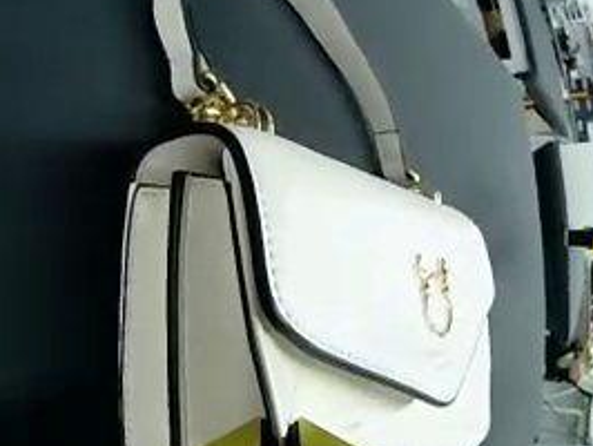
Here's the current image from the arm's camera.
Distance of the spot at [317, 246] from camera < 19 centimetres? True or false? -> True.
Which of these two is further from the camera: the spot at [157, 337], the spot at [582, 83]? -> The spot at [582, 83].
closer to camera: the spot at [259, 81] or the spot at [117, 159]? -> The spot at [117, 159].
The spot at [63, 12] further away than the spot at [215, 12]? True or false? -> False.
